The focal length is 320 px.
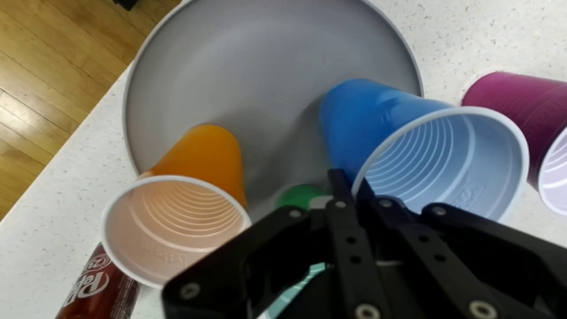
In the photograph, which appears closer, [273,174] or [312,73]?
[312,73]

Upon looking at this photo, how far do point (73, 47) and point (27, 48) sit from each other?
13.8 centimetres

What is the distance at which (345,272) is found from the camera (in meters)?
0.08

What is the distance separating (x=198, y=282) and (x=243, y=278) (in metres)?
0.01

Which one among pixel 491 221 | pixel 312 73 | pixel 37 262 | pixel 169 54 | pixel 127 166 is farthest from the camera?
pixel 37 262

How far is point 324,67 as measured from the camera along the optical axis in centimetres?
27.8

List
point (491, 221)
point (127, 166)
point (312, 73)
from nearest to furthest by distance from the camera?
1. point (491, 221)
2. point (312, 73)
3. point (127, 166)

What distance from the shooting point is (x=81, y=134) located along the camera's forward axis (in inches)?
11.33

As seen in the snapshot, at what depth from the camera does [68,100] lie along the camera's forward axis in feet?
3.67

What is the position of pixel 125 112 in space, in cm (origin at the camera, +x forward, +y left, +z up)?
(26.5, 13.2, 3.5)

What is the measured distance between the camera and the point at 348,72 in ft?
0.92

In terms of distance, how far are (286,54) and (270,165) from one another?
0.11 meters

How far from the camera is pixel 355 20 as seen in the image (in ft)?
0.84

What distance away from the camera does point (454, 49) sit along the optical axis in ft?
0.93

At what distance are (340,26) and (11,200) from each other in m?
1.54

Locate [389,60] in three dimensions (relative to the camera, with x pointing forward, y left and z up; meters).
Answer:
(0.275, -0.087, 0.081)

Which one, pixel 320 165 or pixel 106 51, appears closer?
pixel 320 165

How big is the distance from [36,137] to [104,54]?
0.42m

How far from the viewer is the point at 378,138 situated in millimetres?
144

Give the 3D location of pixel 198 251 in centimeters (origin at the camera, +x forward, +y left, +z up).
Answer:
(24.4, 6.6, -7.2)

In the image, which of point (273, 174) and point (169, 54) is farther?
point (273, 174)

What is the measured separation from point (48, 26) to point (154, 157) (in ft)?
3.35

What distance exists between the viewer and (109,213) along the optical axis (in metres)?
0.19
